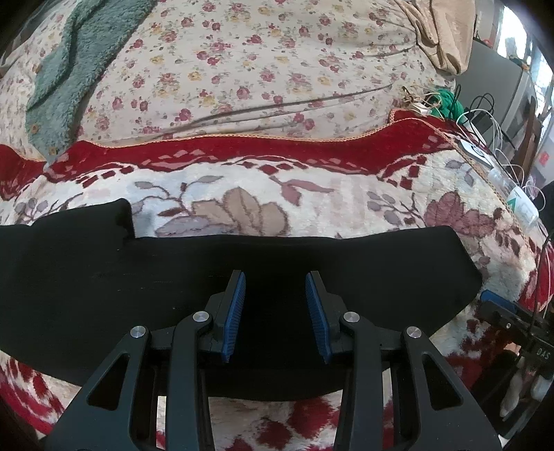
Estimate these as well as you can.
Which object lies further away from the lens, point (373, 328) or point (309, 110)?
point (309, 110)
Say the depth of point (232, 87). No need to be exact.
0.34 m
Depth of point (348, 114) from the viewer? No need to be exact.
0.40 m
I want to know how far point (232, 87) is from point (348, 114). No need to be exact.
0.25 m
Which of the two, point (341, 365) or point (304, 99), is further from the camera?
point (304, 99)
